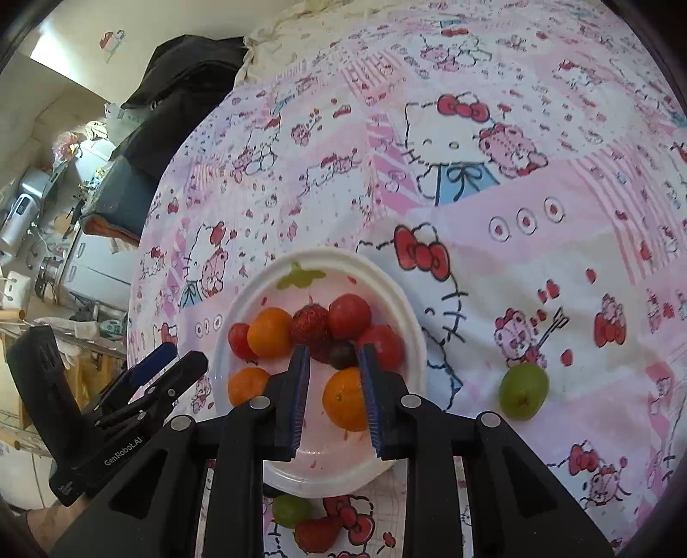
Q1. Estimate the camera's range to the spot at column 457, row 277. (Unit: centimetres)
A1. 15.5 cm

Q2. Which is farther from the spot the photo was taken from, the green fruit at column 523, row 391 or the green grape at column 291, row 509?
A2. The green grape

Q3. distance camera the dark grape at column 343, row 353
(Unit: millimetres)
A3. 184 mm

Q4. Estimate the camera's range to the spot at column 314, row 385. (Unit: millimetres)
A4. 204 mm

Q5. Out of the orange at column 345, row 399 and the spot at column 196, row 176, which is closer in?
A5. The orange at column 345, row 399

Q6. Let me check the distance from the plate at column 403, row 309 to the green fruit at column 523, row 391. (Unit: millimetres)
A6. 90 mm

